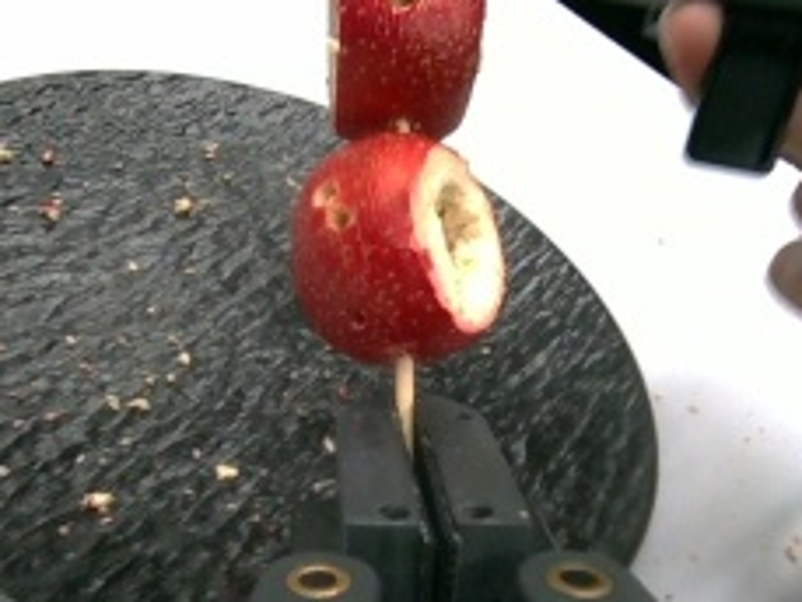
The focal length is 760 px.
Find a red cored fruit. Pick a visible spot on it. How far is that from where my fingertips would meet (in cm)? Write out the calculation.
Where the fingertips would meet: pixel (391, 467), depth: about 11.4 cm
Red cored fruit: pixel (393, 236), depth: about 8.6 cm
Forward = object depth - fingertip depth = 8.6 - 11.4 = -2.8 cm
Right of the fingertips: about -0.2 cm
Down from the fingertips: about -2.8 cm
Straight-line distance = sqrt(forward^2 + right^2 + down^2) = sqrt((-2.8)^2 + (-0.2)^2 + (-2.8)^2) = 4.0 cm
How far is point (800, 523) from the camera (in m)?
0.23
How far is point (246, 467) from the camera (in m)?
0.17
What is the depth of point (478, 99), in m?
0.37
